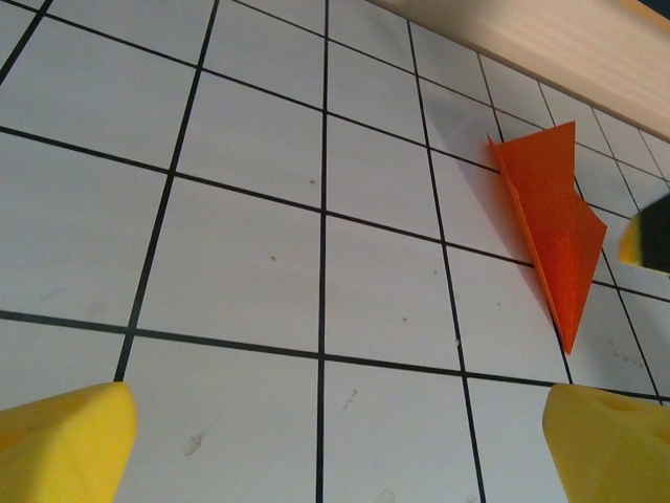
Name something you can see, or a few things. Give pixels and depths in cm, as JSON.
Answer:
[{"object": "orange paper", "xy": [556, 231], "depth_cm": 35.9}]

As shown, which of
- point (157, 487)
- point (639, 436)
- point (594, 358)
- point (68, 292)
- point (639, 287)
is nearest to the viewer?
point (639, 436)

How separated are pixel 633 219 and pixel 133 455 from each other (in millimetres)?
308

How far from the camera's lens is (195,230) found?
0.24 metres

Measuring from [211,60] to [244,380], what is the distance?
0.777 ft

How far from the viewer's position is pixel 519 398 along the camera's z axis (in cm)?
27.7

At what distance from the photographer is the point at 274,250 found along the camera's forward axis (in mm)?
253

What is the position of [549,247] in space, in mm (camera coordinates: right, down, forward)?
(186, -5, 355)

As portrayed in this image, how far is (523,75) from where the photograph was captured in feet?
1.72

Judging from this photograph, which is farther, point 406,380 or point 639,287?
point 639,287

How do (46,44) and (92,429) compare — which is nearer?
(92,429)

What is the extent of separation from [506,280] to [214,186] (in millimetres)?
231

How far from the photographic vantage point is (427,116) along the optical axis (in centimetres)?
39.2

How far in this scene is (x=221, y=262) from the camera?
0.23m

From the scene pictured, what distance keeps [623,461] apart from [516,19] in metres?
0.56

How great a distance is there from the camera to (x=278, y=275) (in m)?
0.25

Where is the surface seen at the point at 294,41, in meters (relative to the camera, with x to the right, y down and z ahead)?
(-0.034, -0.187, 0.362)

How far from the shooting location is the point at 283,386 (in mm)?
216
